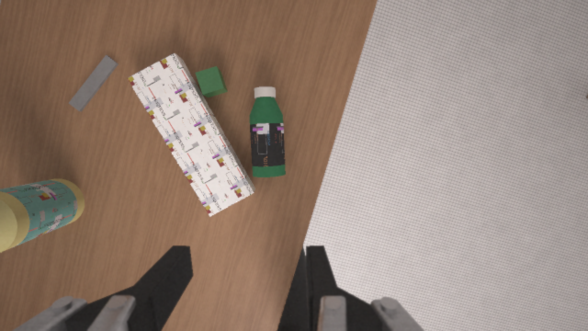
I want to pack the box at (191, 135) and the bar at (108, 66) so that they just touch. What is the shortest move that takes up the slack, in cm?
approx. 3.7 centimeters
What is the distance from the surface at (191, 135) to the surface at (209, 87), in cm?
approx. 7.1 centimeters
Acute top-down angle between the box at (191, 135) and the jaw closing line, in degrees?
approx. 62°
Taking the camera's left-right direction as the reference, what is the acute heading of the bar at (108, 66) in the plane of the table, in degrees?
approx. 50°
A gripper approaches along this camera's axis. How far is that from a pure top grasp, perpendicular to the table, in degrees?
approx. 7°
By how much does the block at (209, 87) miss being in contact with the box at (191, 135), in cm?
approx. 0.5 centimeters
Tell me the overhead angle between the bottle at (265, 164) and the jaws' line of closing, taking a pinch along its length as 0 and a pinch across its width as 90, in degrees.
approx. 88°
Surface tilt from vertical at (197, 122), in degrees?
approx. 90°
